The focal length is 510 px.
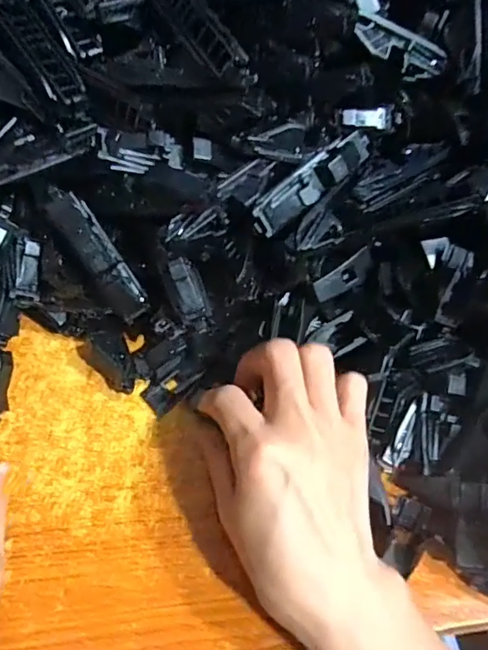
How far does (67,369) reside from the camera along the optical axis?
0.986 feet

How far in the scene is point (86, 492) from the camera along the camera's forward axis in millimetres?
269

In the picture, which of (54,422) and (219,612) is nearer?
(219,612)

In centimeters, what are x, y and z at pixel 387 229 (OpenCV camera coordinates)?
(7.9, -5.3, 27.9)

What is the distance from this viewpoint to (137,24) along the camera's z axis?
269 millimetres

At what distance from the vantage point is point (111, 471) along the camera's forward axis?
0.274 m

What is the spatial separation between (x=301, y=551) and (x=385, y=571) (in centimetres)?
4.5

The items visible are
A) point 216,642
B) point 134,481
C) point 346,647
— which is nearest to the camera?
point 346,647

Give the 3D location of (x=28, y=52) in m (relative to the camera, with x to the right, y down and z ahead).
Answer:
(-0.102, -0.129, 0.241)

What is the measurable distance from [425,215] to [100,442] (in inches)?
8.54

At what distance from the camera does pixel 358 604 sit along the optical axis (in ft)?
0.704

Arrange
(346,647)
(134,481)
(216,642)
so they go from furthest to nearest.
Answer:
(134,481), (216,642), (346,647)

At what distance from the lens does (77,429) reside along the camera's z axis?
284 mm

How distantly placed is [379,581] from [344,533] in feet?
0.087

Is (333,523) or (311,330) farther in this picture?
(311,330)

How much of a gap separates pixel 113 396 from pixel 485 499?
20.5cm

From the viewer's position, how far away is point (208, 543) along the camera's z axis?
261 millimetres

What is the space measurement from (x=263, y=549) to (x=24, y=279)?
0.184 m

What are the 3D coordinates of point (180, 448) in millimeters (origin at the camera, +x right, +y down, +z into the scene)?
(-35, 69, 282)

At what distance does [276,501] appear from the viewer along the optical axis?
208 millimetres

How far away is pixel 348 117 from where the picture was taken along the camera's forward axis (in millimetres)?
279

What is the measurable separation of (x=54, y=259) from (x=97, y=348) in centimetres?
5.4
